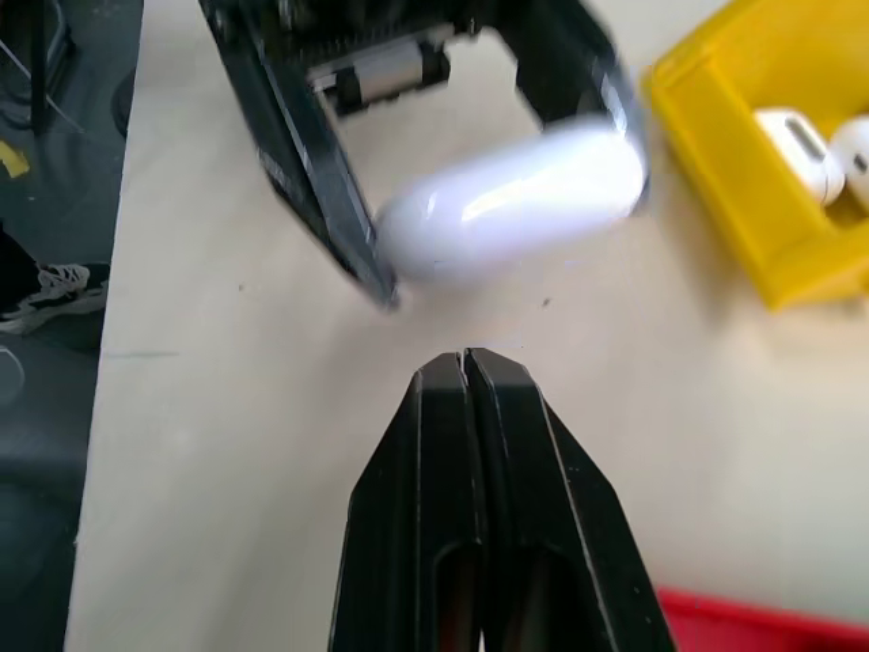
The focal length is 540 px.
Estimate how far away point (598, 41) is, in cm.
11.3
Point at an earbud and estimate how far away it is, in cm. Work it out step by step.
Position in the image: (794, 136)
Edge pixels: (775, 108), (838, 196)
Size in pixels = sqrt((838 - 775)^2 + (196 - 108)^2) = 108 px
Actual size ≈ 4.5 cm
Distance = focal length * actual size / size in pixels = 540 * 4.5 / 108 = 22.5 cm
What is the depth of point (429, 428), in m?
0.069
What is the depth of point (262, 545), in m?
0.157
